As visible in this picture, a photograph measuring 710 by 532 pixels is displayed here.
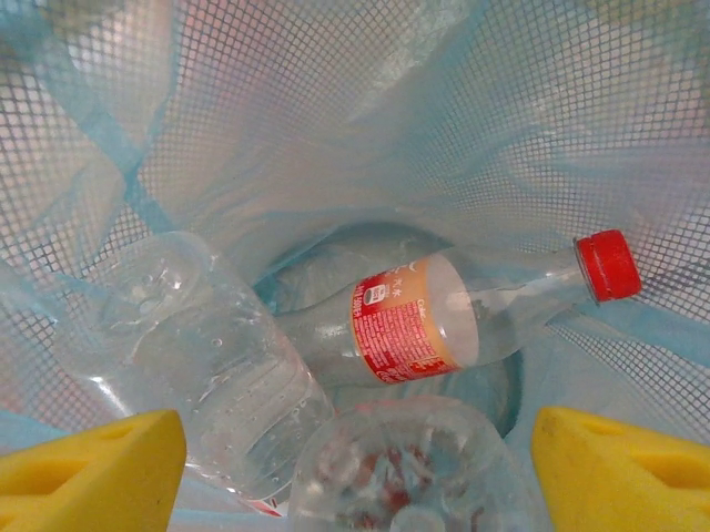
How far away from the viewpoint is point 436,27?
15.6 cm

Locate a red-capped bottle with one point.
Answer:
[444, 320]

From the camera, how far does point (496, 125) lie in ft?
0.647

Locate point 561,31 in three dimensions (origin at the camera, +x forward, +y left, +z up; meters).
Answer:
(0.148, -0.073, 0.081)

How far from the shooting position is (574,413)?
0.085 meters

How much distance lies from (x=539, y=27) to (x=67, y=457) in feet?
0.584

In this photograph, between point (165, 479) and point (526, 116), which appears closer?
point (165, 479)

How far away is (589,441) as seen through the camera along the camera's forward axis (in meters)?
0.073

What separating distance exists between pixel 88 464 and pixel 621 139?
19.2 cm

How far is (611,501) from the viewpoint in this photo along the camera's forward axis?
0.219 feet

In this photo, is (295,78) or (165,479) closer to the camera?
(165,479)

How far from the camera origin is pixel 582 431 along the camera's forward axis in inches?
3.01

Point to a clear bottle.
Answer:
[412,472]

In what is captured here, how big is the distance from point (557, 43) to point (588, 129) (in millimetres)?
38

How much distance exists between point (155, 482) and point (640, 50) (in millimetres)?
182

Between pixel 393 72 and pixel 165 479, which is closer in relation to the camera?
pixel 165 479

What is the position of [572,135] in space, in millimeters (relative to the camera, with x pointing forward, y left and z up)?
(179, -92, 55)

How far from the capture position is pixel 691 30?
129 mm

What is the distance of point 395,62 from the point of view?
17.0cm
